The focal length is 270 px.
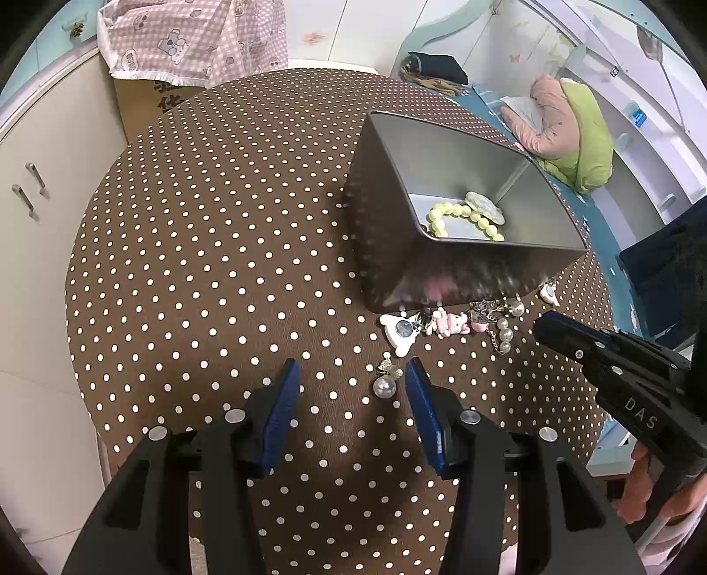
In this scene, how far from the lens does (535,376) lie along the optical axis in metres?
0.165

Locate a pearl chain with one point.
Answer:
[504, 332]

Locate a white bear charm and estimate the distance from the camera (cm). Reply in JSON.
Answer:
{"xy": [400, 332], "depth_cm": 14.8}

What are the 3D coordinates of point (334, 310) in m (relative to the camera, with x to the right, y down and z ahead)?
(-0.011, 0.007, 0.150)

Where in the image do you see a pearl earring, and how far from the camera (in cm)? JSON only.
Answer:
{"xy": [385, 386], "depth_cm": 13.8}

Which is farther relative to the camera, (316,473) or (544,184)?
(544,184)

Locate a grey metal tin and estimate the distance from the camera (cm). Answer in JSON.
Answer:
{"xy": [389, 247], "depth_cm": 11.9}

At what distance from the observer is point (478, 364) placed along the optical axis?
0.158 meters

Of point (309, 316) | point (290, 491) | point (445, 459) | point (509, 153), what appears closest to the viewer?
point (445, 459)

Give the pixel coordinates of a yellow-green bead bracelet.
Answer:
(459, 217)

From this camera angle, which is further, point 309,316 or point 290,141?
point 290,141

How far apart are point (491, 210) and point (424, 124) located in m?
0.103

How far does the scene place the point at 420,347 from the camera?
0.502ft

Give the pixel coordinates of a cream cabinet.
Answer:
(39, 199)

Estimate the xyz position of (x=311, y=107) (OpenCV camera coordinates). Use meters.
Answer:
(-0.047, -0.202, 0.240)

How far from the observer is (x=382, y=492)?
113mm

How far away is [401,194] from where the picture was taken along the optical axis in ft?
0.337

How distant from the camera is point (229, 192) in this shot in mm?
168

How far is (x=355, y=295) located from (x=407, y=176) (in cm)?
9.9

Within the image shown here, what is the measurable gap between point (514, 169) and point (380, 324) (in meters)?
0.173

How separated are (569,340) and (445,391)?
0.324 feet

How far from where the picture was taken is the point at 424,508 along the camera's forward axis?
11.2cm

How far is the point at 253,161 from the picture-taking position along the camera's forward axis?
0.185 metres
